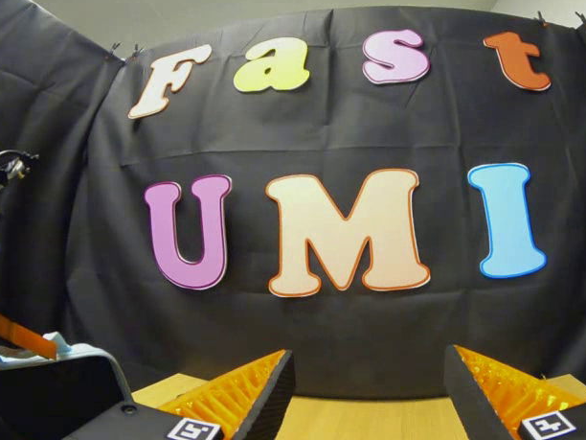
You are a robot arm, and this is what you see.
depth reading for the point at (545,222) ... 59.1 cm
depth reading for the point at (417,225) ... 69.6 cm
the point at (285,315) distance from viewpoint ... 74.2 cm
depth at the point at (425,243) ... 68.5 cm
estimated depth of the point at (410,93) ... 75.3 cm
the point at (118,263) camera range ... 87.4 cm
direct distance the point at (417,225)–the point at (118,263) ... 91.0 cm
estimated depth of the point at (155,319) ... 83.0 cm
